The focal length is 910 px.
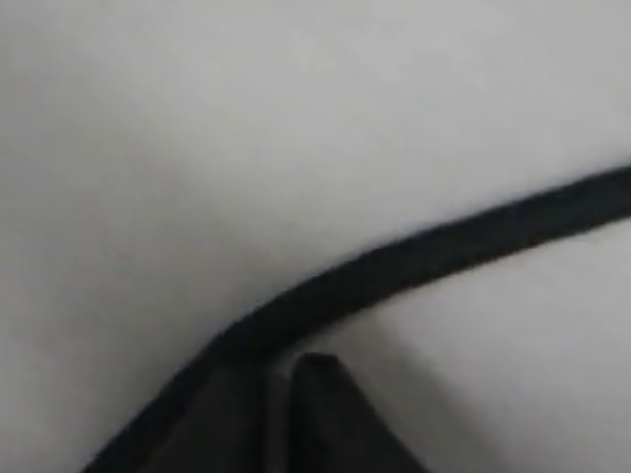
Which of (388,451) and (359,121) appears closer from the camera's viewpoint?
(388,451)

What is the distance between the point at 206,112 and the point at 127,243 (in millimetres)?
22

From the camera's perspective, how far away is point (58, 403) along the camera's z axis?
13.1 cm

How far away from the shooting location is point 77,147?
0.131 metres

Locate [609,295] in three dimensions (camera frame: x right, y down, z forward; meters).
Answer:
(0.041, 0.008, 0.132)

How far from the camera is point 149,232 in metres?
0.131

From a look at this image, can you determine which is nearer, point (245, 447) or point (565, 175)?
point (245, 447)

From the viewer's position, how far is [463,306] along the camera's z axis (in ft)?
0.432

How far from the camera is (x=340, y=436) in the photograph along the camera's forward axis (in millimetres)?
93

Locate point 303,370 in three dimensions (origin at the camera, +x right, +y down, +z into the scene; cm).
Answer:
(-0.2, 1.6, 11.1)

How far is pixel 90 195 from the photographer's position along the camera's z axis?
0.428 ft

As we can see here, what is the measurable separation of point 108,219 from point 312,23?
4.1 cm

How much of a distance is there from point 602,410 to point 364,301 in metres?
0.036

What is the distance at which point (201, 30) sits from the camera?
0.429ft

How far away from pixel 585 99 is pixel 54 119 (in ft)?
0.248

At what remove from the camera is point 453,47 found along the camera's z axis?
0.431 feet

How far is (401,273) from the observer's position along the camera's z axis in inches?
5.01

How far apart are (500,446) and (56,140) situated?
0.077m

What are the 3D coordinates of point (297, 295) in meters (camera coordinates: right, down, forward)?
(-0.003, 0.008, 0.129)

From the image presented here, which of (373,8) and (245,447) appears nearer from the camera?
(245,447)

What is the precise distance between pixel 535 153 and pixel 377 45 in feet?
0.088
